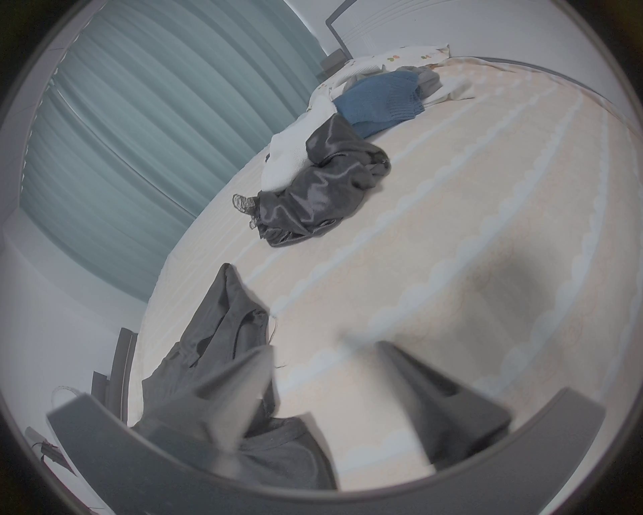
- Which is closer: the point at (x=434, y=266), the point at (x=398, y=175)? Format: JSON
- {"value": "point at (x=434, y=266)"}
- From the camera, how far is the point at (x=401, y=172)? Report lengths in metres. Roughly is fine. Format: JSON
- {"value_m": 0.18}
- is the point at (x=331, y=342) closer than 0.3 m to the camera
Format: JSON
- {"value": true}
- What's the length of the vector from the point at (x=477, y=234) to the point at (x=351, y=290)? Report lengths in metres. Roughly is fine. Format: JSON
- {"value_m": 0.11}
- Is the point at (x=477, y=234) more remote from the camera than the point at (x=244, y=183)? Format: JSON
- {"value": false}
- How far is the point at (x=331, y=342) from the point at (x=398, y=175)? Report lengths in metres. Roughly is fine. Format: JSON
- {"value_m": 0.19}
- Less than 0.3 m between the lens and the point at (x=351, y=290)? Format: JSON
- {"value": true}
